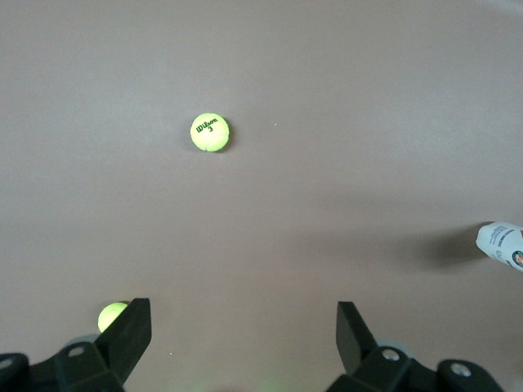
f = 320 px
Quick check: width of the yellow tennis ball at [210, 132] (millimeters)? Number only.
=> 68
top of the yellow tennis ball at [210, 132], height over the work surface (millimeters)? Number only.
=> 59
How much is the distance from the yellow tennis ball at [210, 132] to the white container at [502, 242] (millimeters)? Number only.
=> 558
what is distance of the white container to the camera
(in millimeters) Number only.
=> 564
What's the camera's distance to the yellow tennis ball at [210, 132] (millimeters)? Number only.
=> 554
